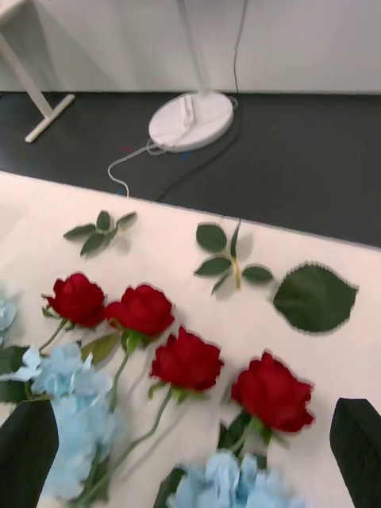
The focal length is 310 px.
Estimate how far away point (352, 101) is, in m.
1.684
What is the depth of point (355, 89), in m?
1.669
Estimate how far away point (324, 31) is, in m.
1.498
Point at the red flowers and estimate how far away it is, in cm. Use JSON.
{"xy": [186, 358], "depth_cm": 34.5}
